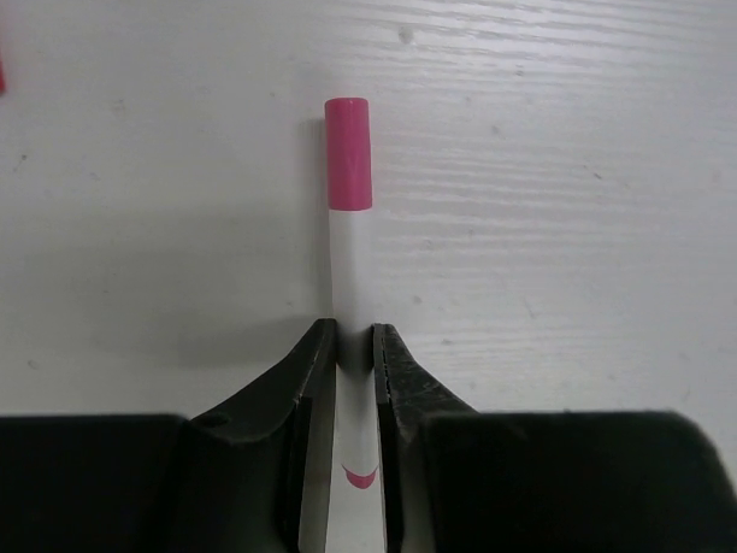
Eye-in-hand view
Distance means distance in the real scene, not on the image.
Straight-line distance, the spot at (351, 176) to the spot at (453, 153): 0.039 m.
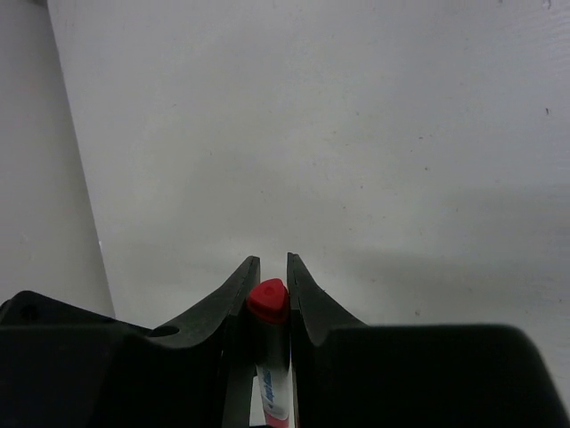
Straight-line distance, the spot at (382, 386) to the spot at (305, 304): 0.061 m.
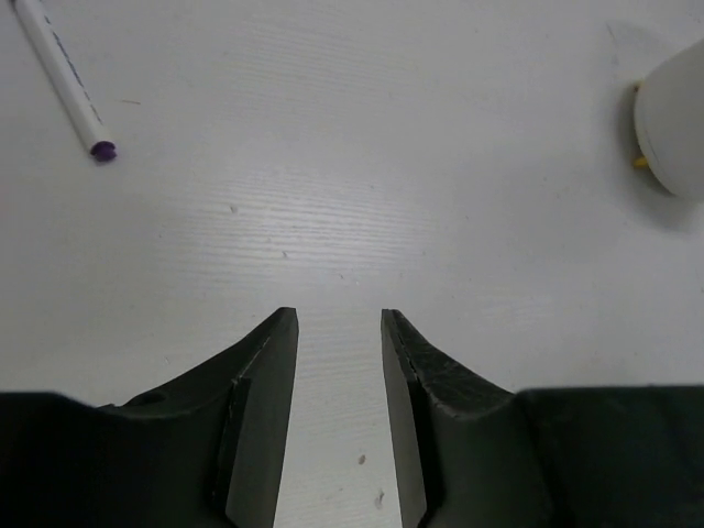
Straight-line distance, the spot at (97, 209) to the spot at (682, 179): 0.473 m.
